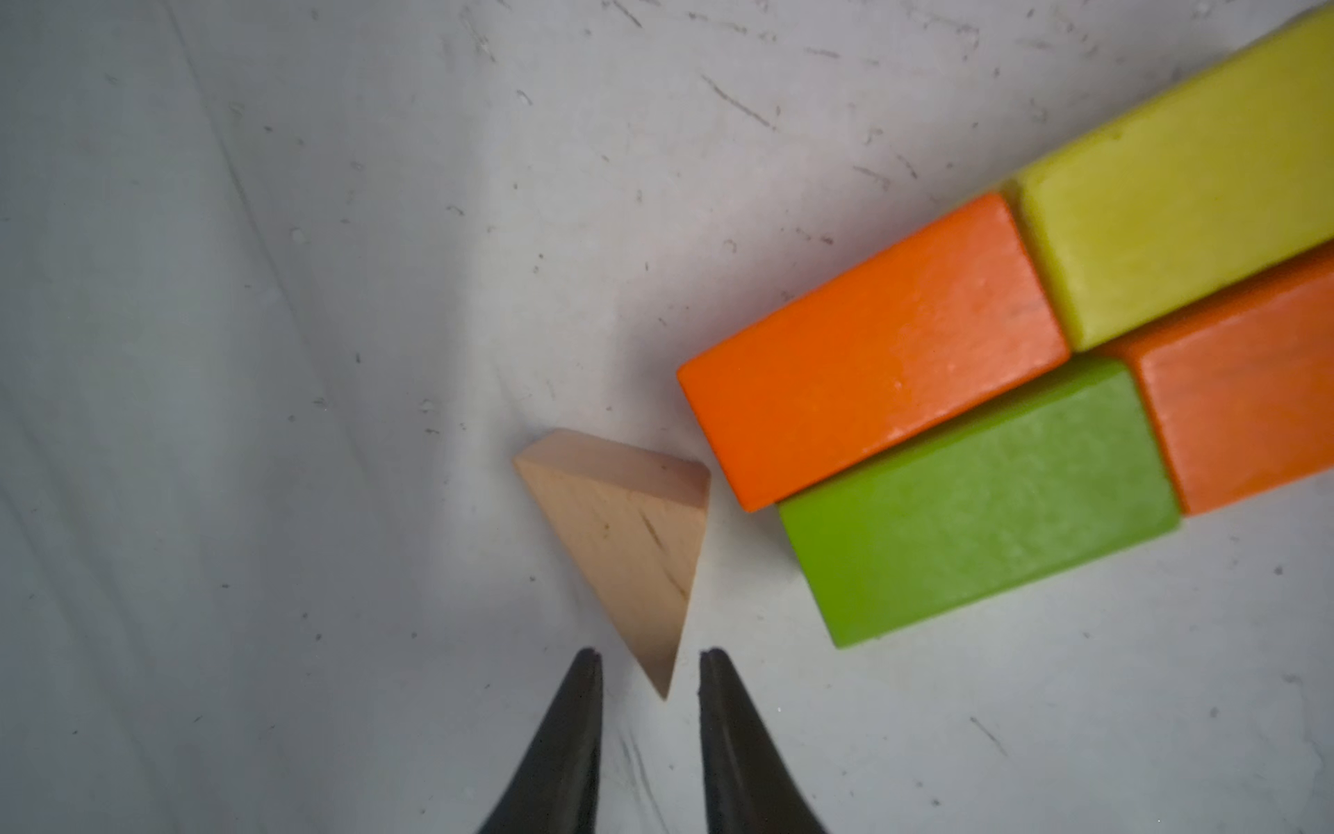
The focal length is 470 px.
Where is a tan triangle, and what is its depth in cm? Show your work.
Position in the image: (622, 499)
Opposite edges: (586, 579), (706, 502)
Size in pixels = √((706 - 586)² + (579 - 502)²) = 143 px
Real size ≈ 2.9 cm
Depth = focal length · real size / size in pixels = 470 · 2.9 / 143 = 9.5 cm
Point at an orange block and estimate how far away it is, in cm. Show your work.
Position in the image: (928, 328)
Opposite edges: (835, 278), (913, 435)
Size in pixels = √((913 - 835)² + (435 - 278)²) = 175 px
Real size ≈ 2.9 cm
Depth = focal length · real size / size in pixels = 470 · 2.9 / 175 = 7.8 cm
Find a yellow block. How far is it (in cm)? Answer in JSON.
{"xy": [1188, 195], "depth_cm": 7.1}
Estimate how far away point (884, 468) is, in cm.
8.4
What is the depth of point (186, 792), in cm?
16.2
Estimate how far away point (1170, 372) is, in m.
0.075
